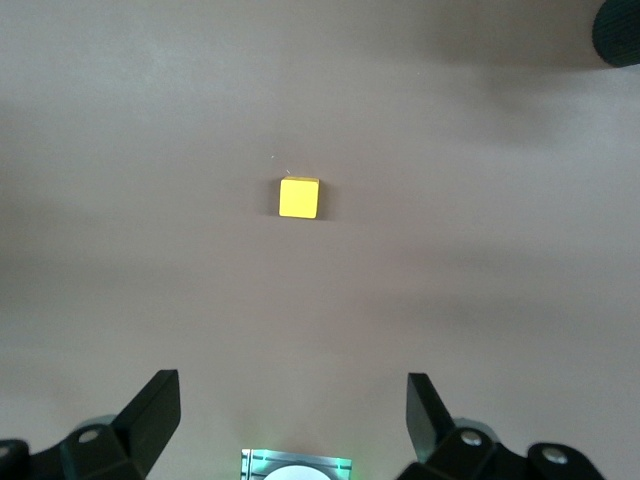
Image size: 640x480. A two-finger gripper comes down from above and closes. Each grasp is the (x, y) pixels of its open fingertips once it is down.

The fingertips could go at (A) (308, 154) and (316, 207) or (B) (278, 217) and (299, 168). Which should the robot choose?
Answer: B

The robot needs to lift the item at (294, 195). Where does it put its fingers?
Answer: [[275, 195], [325, 196]]

